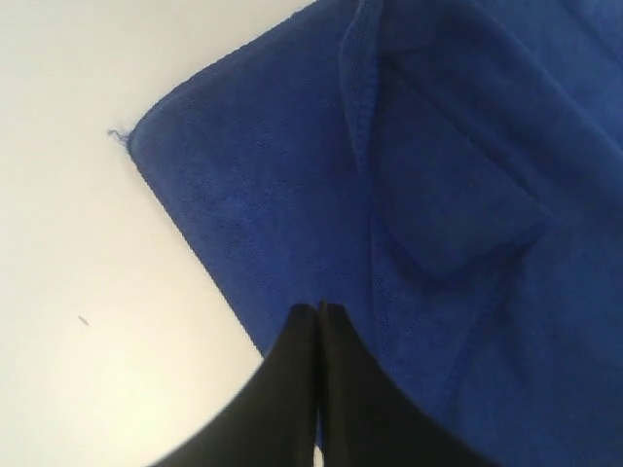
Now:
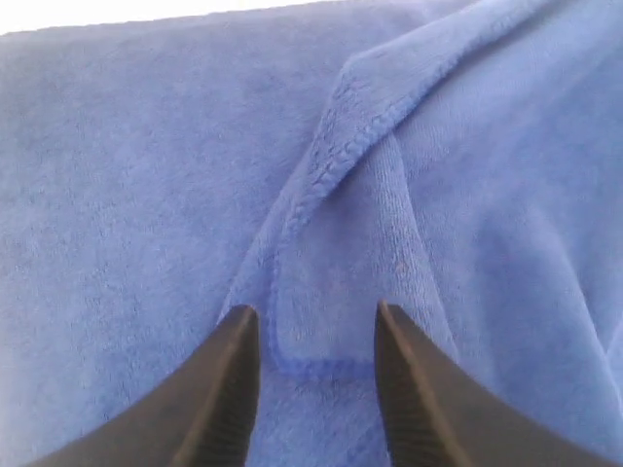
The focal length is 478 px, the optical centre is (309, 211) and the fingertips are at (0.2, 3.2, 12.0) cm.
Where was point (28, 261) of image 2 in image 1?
[248, 232]
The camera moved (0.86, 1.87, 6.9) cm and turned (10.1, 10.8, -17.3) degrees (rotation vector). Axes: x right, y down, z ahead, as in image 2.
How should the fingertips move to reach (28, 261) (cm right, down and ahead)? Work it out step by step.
In image 1: (248, 232)
Lens distortion: small
With the camera's turn undone = (248, 232) rotated by (-10.1, -10.8, 17.3) degrees = (135, 285)
Parallax in x = 135 - 28 = 107 px
Pixels from centre = 135 - 309 = -174 px
Depth = (focal length * move right - pixels from centre * move ahead) / parallax = (478 * 0.86 - (-174) * 6.9) / 107 = (411.08 - (-1200.6)) / 107 = 1611.68 / 107 = 15.1 cm
Right of the camera = (x - centre x) * depth / focal length = (28 - 309) * 15.1 / 478 = -8.9 cm
Down from the camera = (y - centre y) * depth / focal length = (261 - 211) * 15.1 / 478 = 1.6 cm
From the fingertips = (right, down, depth) - fingertips = (-8.9, 1.6, 15.1) - (0.2, 3.2, 12.0) = (-9.1, -1.6, 3.1) cm
Is that point where the fingertips would close? no
